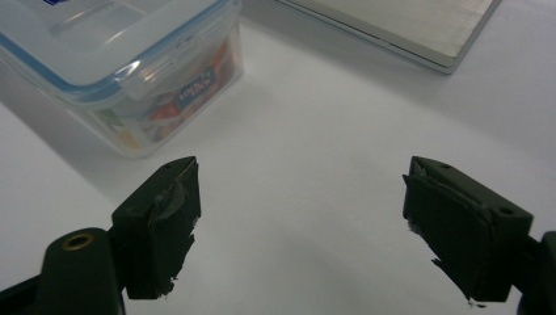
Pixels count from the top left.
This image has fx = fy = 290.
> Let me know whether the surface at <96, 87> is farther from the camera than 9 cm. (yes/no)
yes
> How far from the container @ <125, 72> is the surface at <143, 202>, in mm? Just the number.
98
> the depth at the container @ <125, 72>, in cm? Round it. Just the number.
14
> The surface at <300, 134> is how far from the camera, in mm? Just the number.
200
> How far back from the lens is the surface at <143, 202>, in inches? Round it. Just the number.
3
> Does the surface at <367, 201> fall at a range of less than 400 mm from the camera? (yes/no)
yes
